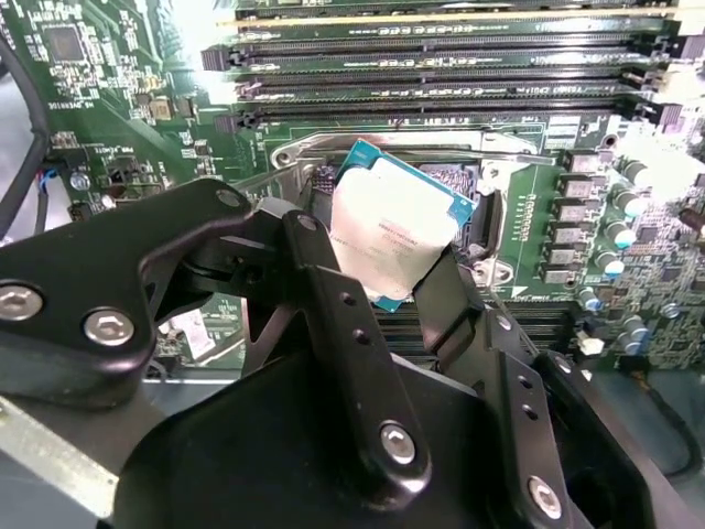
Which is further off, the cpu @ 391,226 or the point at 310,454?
The cpu @ 391,226
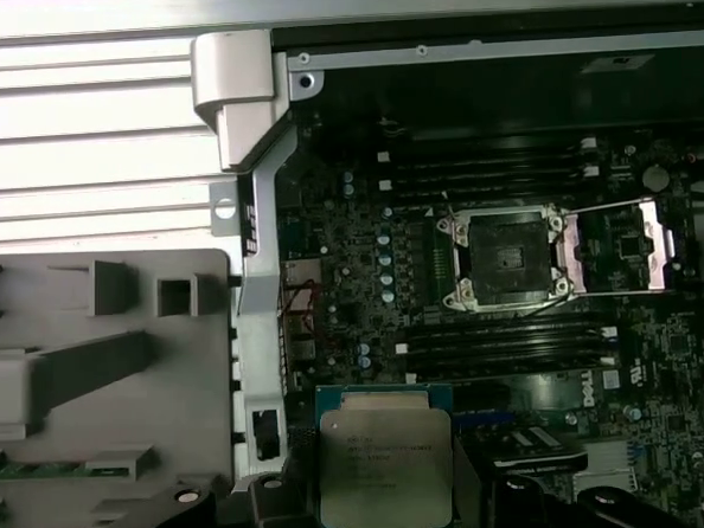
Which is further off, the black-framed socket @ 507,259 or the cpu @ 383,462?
The black-framed socket
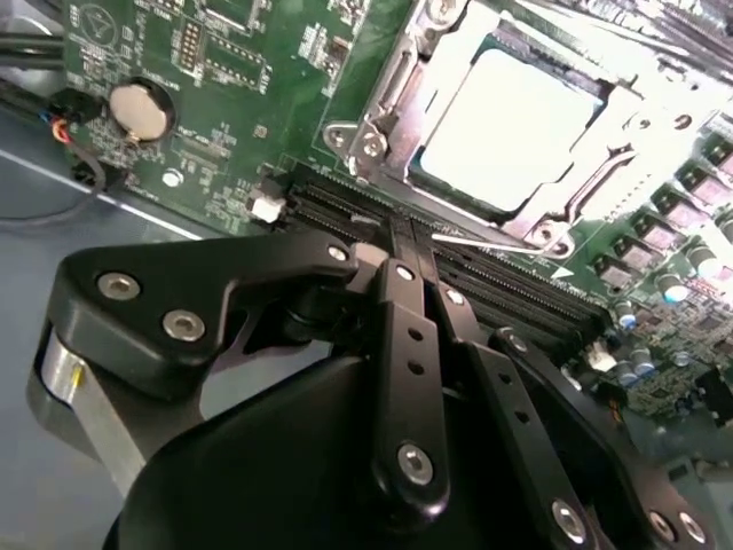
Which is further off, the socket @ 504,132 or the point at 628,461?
The socket @ 504,132
